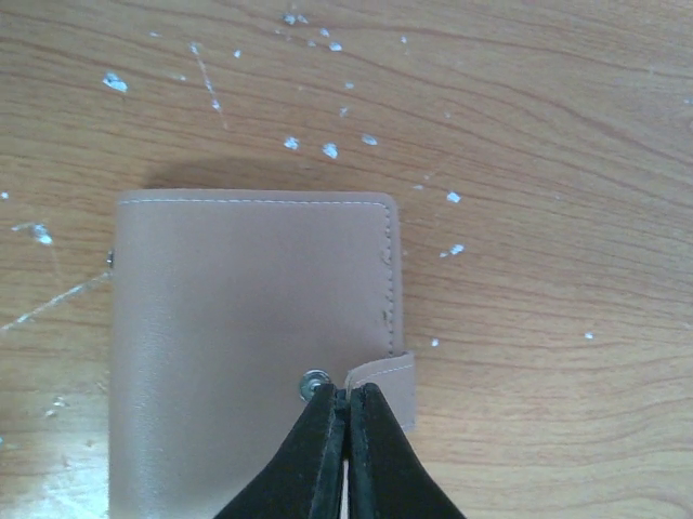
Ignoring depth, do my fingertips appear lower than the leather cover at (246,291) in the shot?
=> Yes
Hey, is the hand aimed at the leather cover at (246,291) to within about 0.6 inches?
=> No
